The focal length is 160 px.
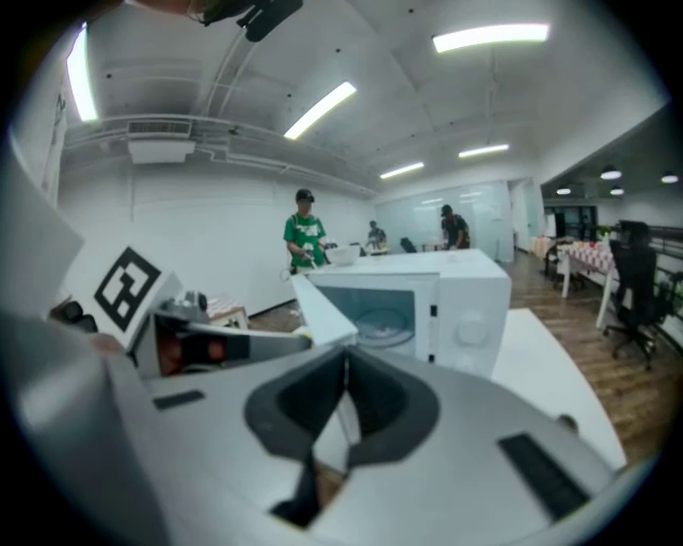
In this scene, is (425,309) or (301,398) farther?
(425,309)

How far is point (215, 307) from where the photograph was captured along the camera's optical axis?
3.590 feet

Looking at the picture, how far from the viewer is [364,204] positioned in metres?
5.63

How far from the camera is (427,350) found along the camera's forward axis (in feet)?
0.86

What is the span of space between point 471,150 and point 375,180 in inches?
134.34

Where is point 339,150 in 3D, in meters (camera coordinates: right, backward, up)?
(-0.168, -4.021, 3.364)

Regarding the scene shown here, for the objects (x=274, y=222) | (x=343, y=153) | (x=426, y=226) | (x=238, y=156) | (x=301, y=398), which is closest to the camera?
(x=301, y=398)

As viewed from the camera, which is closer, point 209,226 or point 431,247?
point 209,226

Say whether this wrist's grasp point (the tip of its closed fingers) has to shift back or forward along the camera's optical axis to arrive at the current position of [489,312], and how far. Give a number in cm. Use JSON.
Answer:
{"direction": "forward", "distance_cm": 6.1}

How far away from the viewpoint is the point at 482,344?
176 millimetres

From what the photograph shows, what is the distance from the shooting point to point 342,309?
0.56 metres

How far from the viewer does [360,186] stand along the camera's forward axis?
15.196 feet

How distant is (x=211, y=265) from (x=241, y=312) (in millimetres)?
1850

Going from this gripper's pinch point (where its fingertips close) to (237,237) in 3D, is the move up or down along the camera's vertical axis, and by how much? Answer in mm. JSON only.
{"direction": "up", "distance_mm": 603}

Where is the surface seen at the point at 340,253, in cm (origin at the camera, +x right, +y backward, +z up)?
(-1.2, -41.2, 3.8)

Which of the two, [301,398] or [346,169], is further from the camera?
[346,169]

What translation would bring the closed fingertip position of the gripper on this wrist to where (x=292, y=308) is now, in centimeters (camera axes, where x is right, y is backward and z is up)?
(-102.2, -288.7, -74.6)

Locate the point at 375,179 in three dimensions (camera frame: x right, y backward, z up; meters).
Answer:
(1.093, -5.497, 3.286)

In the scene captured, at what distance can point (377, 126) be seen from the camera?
9.948 feet

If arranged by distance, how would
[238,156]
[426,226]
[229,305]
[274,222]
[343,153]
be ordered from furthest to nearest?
[426,226] > [343,153] > [274,222] > [238,156] > [229,305]

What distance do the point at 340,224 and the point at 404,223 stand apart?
2.23m

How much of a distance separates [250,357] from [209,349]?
3.0cm

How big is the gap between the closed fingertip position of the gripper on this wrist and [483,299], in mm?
200

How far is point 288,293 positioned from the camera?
331.9 centimetres

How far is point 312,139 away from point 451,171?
4.02m

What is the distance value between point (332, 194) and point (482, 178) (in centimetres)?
439.7

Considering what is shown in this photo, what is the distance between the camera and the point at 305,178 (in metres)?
3.54
